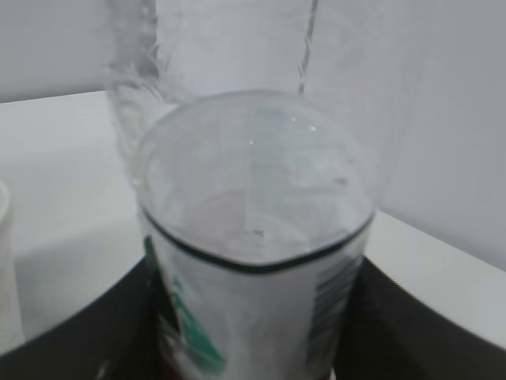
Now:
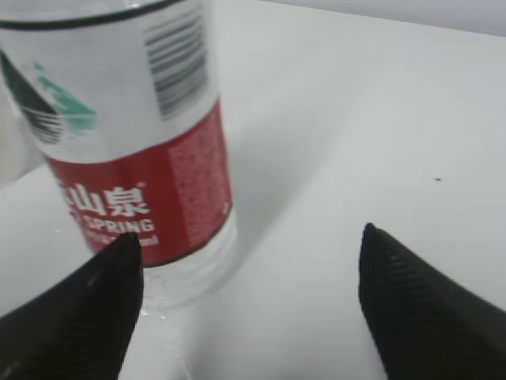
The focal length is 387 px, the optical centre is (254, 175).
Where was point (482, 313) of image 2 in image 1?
on the gripper
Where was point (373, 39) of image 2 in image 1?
[470, 278]
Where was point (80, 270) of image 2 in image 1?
on the gripper
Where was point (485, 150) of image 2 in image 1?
out of view
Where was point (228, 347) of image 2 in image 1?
out of view
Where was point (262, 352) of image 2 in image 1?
out of view
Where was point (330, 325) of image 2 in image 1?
out of view
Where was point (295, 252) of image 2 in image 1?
out of view
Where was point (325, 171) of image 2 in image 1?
out of view
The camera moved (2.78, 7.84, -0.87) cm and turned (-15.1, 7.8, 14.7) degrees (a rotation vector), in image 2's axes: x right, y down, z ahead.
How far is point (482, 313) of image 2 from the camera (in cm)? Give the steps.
In image 1: it moves with the camera, so can't triangulate
Depth ≈ 7.5 cm
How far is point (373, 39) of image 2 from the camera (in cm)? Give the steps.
In image 1: (470, 278)
Lens distortion: small
Corrected for the turn = (470, 278) rotated by (15.1, -7.8, -14.7) degrees = (408, 125)
Disparity in y = 125 − 39 = 86 px
Pixels from centre = 125 − 175 = -50 px
Depth = (focal length × move down − pixels from centre × move ahead) ÷ disparity = (387 × 7.84 − (-50) × (-0.87)) ÷ 86 = (3034.08 − 43.5) ÷ 86 = 2990.58 ÷ 86 = 34.8 cm
